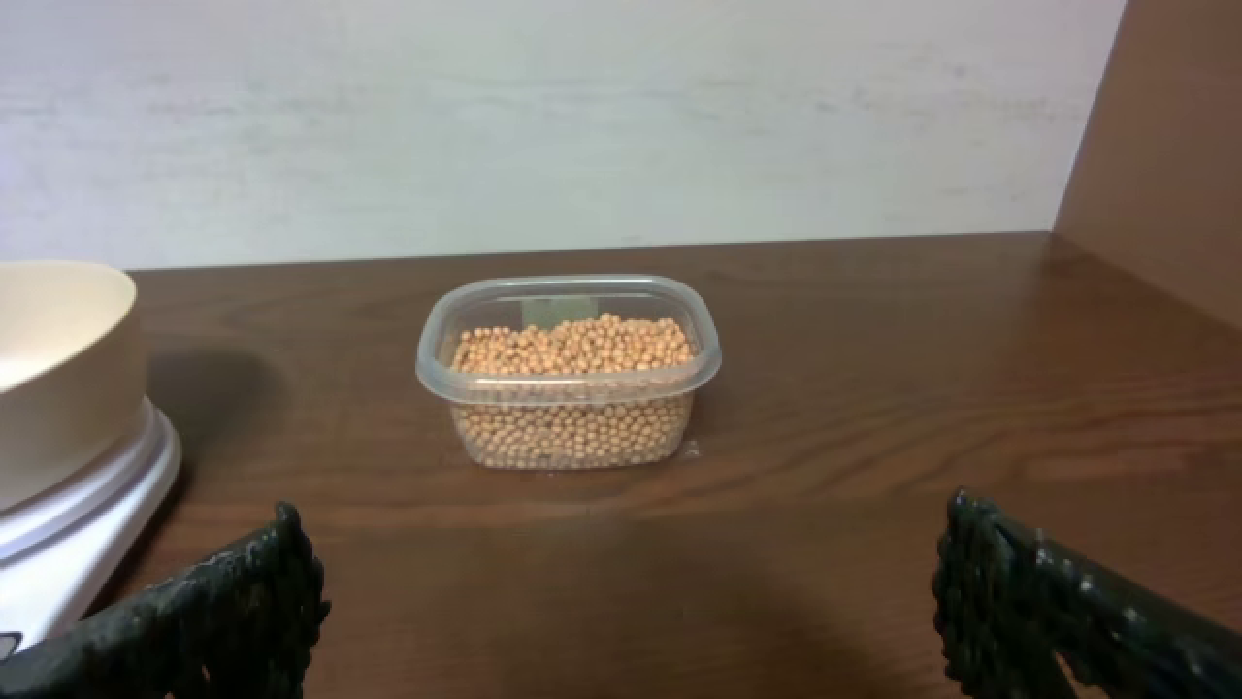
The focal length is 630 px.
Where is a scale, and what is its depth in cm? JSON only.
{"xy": [70, 531], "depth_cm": 28.3}
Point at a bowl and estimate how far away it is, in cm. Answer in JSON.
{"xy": [92, 406], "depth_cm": 27.8}
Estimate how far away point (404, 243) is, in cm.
59.3
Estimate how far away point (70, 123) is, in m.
0.509
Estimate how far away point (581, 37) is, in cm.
52.2
